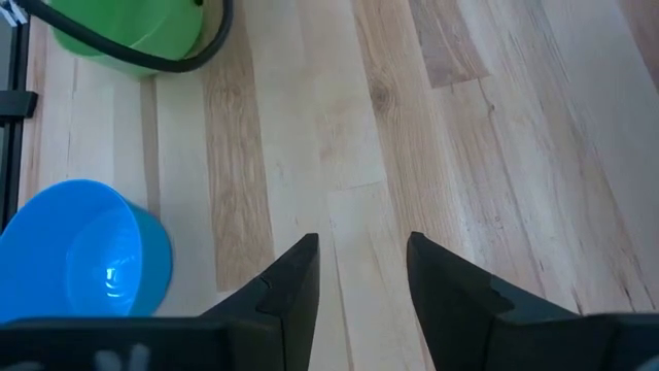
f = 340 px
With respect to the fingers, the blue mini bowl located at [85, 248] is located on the left.
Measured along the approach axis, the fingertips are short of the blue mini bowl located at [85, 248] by 13.2 centimetres.
